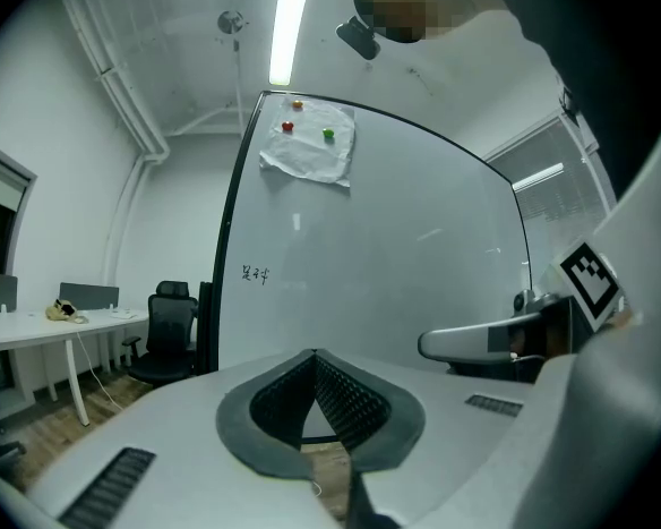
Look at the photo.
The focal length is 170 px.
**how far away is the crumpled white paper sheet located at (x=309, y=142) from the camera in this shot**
35.3 cm

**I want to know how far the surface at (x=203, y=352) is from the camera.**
23.4 cm

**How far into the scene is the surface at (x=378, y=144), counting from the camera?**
40.1 cm

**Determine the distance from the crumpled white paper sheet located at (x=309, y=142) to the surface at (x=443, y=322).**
53.4 cm

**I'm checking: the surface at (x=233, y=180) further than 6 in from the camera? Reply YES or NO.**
YES

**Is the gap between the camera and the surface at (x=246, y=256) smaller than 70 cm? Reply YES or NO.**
YES

